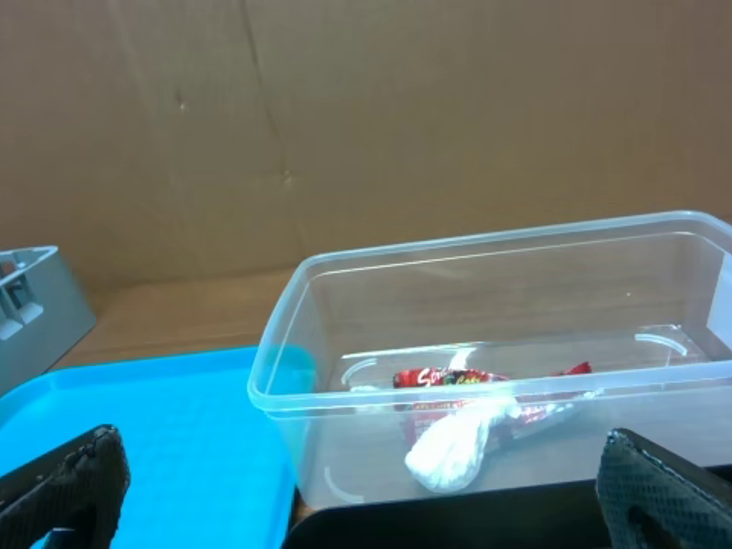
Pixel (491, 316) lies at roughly 0.426 m from the camera.
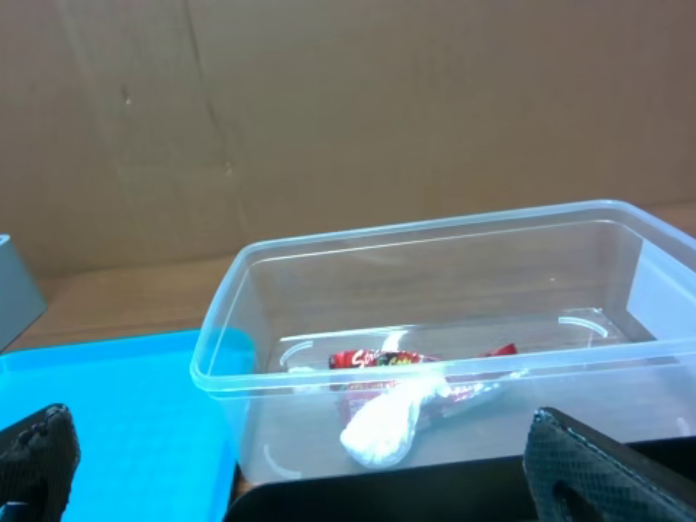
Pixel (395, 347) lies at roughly 0.422 m from the camera.
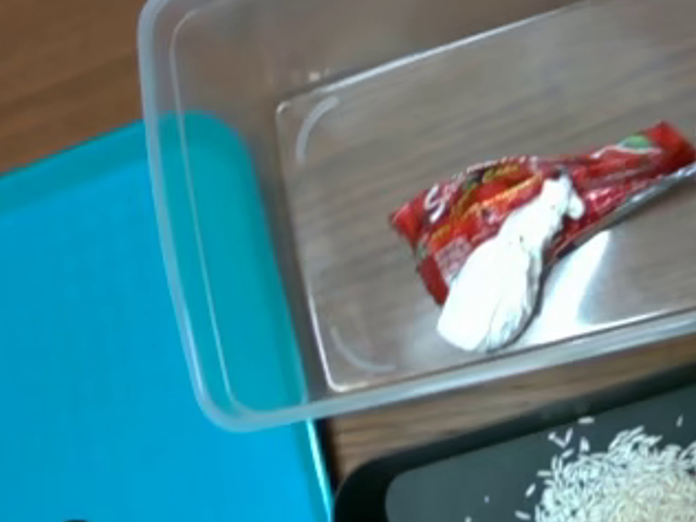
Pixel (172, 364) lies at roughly 0.389 m from the camera.
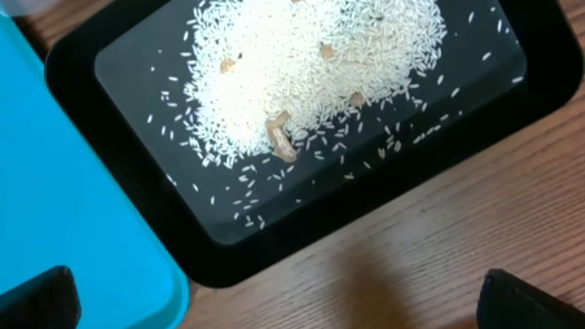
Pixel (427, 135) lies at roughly 0.290 m from the camera.
